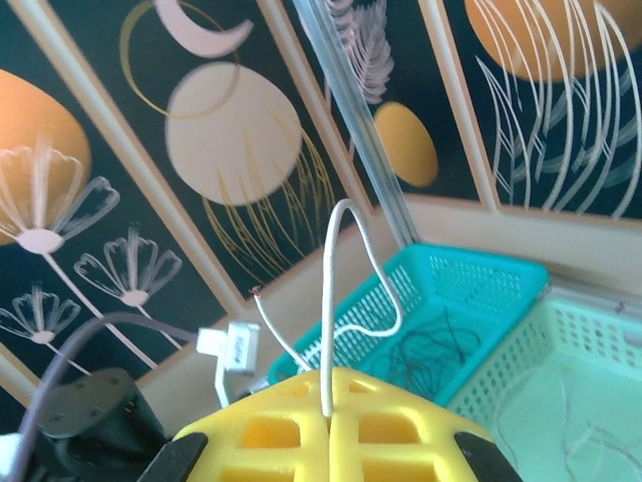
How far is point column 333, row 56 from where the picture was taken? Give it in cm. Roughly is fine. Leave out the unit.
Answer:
77
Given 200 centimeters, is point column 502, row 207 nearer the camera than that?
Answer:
yep
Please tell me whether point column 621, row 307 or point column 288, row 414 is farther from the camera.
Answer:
point column 621, row 307
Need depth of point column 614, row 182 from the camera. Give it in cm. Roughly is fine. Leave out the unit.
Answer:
49
